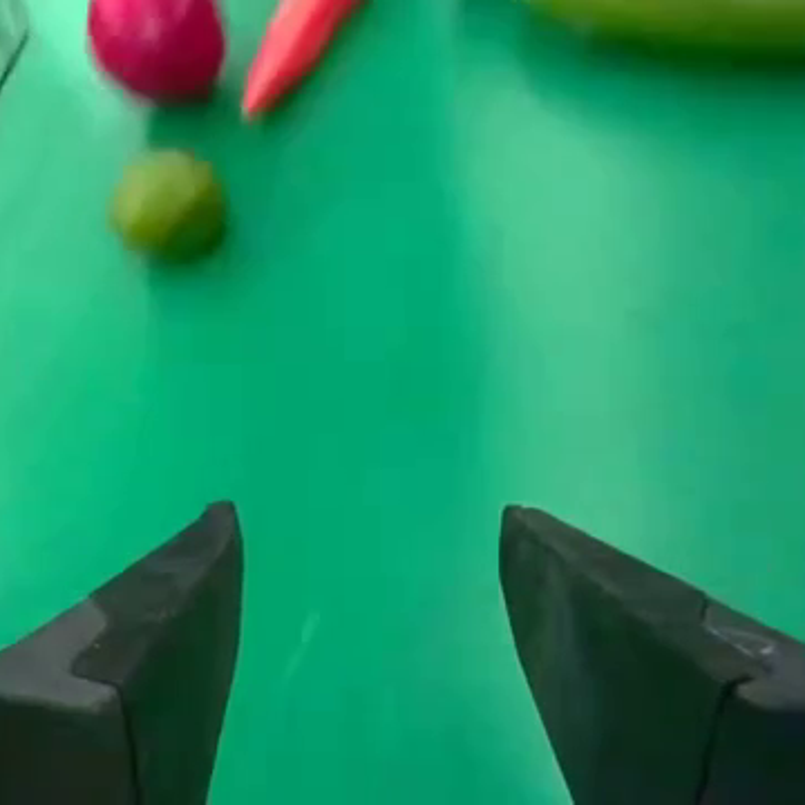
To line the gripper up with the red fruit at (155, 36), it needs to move 0.09 meters left.
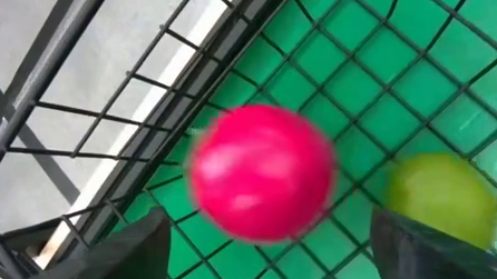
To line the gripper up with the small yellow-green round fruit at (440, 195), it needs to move 0.08 meters right.
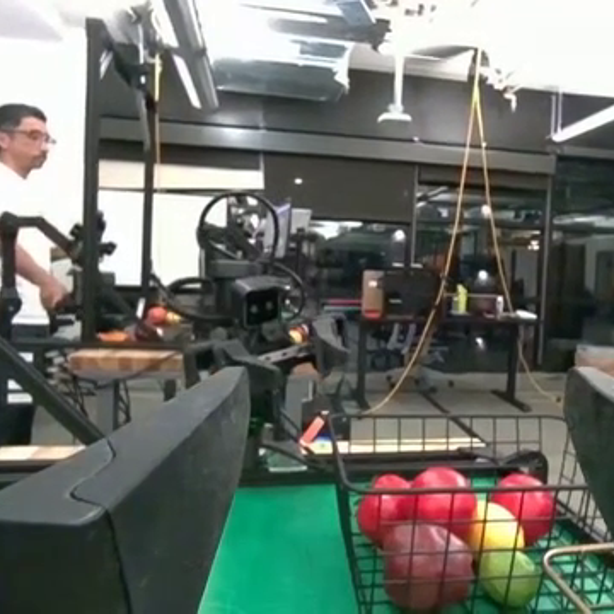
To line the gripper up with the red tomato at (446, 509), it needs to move 0.06 meters right.
